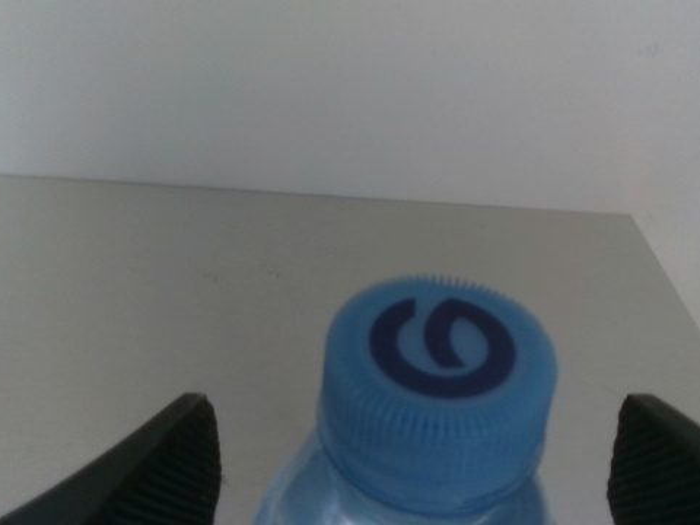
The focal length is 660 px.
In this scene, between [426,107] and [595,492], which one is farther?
[426,107]

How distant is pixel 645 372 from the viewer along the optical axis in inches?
12.10

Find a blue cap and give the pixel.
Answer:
(441, 358)

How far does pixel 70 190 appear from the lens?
0.41 metres

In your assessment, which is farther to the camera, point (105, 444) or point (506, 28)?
point (506, 28)

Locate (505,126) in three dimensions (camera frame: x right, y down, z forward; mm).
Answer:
(92, -81, 386)

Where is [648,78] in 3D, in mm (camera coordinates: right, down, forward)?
(167, -104, 364)

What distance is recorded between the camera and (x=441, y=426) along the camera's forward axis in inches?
10.43

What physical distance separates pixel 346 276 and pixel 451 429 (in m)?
0.12

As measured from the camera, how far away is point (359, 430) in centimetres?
26.6

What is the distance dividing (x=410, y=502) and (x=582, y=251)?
202mm

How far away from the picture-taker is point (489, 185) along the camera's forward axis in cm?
41.2

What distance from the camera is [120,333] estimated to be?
0.31 metres

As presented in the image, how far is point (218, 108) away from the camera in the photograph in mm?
392

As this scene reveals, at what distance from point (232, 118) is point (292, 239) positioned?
8.2cm

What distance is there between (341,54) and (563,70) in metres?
0.12

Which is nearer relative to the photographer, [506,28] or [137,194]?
[506,28]

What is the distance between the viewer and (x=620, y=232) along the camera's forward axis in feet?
1.32
